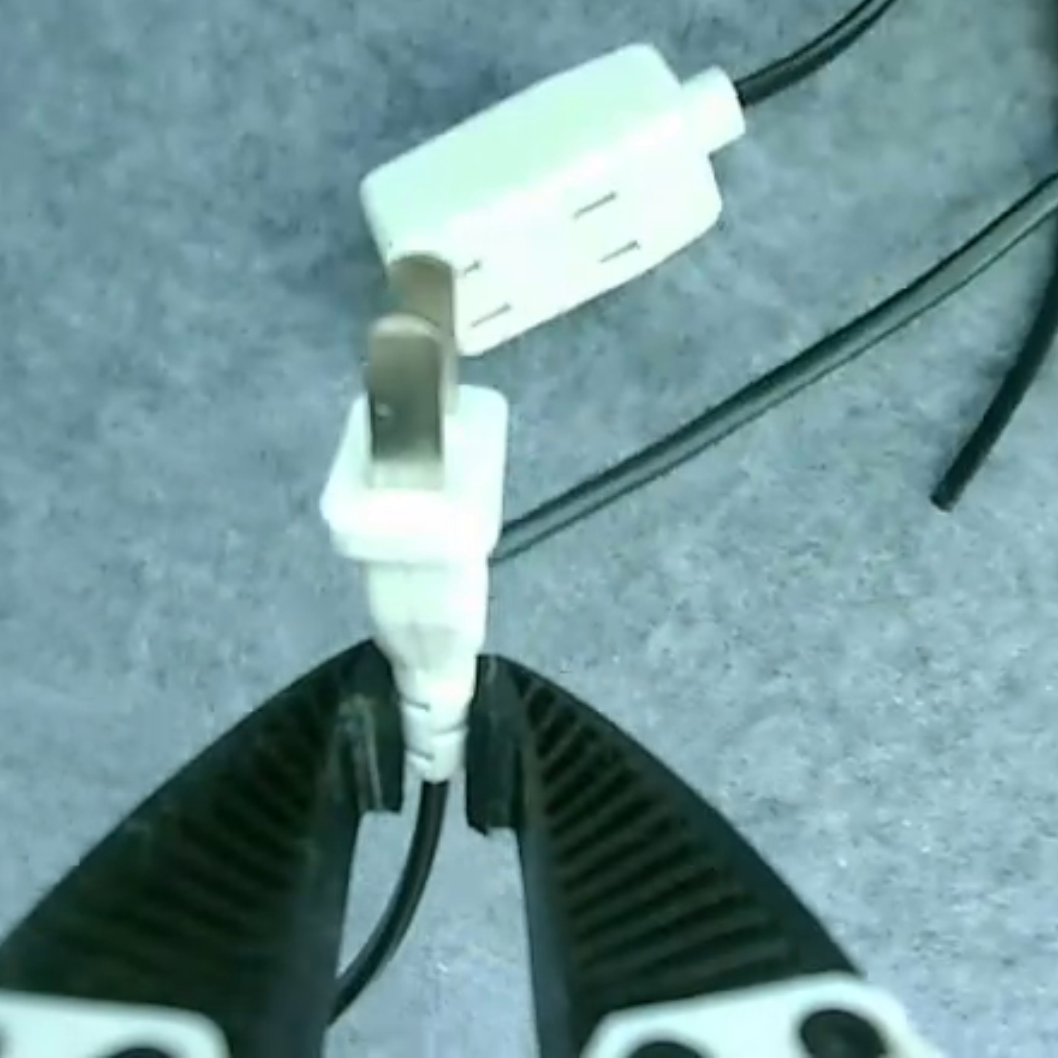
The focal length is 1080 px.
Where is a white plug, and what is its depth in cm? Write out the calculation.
Position in the image: (571, 186)
Edge pixels: (519, 95), (615, 287)
Size in the image = √((615 − 519)² + (287 − 95)²) = 215 px
True size ≈ 3.1 cm
Depth = focal length × true size ÷ size in the image = 1080 × 3.1 ÷ 215 = 15.6 cm
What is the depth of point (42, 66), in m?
0.17
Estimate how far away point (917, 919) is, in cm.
24.4
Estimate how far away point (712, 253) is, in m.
0.18
